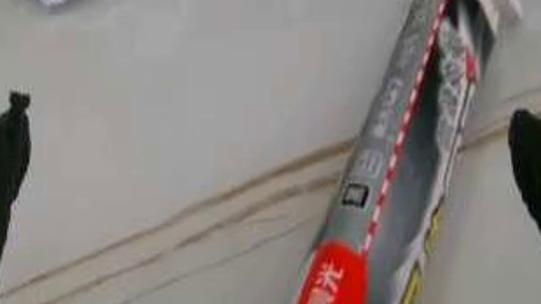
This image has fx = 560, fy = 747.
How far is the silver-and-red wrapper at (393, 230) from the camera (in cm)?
16.4
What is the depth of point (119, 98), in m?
0.255
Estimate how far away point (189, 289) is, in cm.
18.7
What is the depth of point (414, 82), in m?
0.185
